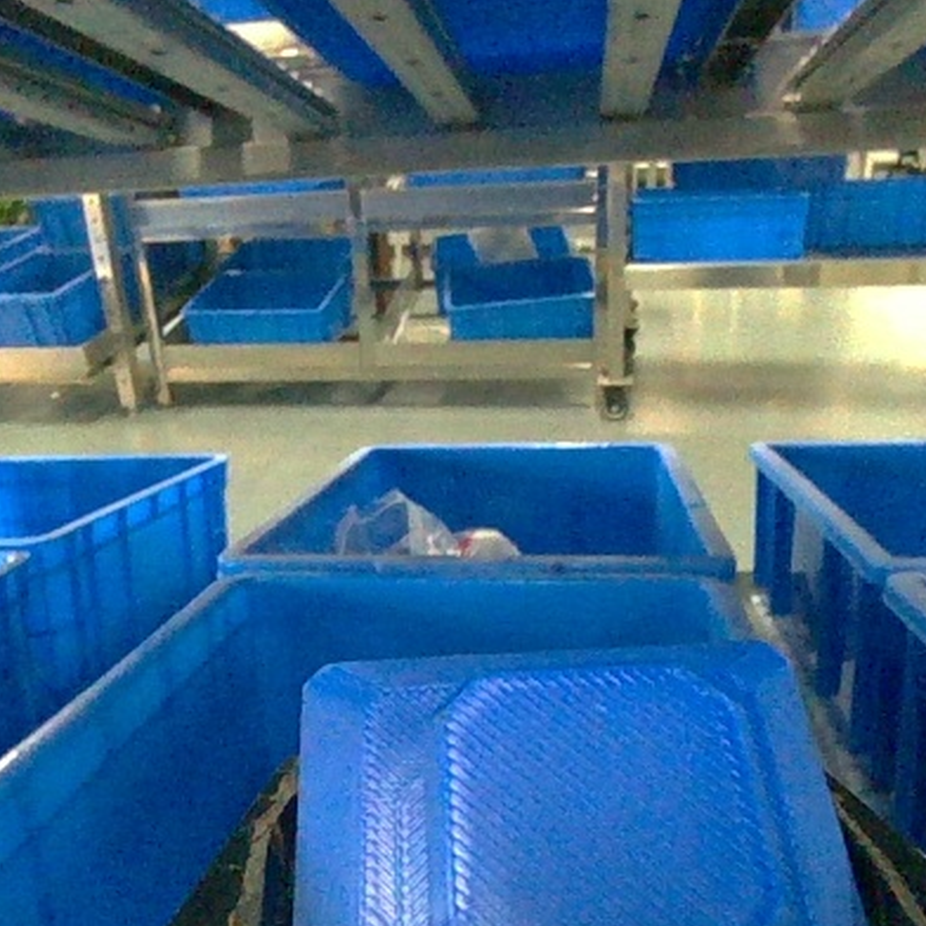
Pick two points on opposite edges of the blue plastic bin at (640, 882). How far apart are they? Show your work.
Actual span: about 4.0 cm
Opposite edges: (296, 882), (851, 882)
Apparent span = 851 - 296 = 555 px
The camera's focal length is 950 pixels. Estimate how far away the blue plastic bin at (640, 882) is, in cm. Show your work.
Depth = focal length * actual span / apparent span = 950 * 4.0 / 555 = 6.8 cm
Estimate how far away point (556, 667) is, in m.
0.075
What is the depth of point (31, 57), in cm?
67.7
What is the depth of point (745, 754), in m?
0.073
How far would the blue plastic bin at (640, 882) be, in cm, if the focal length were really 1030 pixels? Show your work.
Depth = focal length * actual span / apparent span = 1030 * 4.0 / 555 = 7.4 cm
